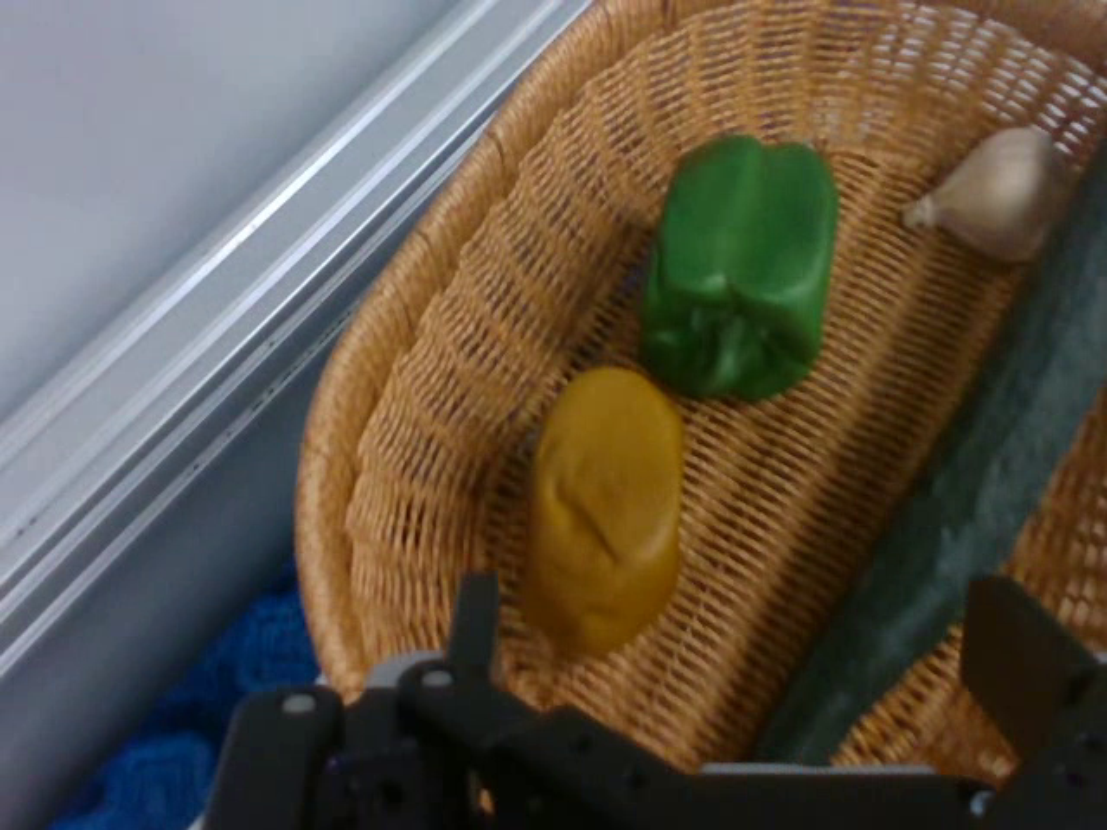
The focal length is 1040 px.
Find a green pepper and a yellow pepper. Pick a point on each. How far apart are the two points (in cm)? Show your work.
Green pepper: pixel (744, 261), depth ≈ 34.1 cm
Yellow pepper: pixel (601, 505), depth ≈ 31.5 cm
Offset in the image plane ≈ 9.1 cm
Depth offset = 34.1 − 31.5 = 2.6 cm
Total distance = √(offset in the image plane² + depth offset²) = √(9.1² + 2.6²) = 9.5 cm
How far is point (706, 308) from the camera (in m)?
0.348
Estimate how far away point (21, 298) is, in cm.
42.1
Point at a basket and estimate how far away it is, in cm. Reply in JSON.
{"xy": [431, 417], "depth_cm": 36.9}
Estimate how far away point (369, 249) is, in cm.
48.0
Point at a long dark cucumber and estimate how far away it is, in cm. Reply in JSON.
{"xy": [969, 500], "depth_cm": 31.3}
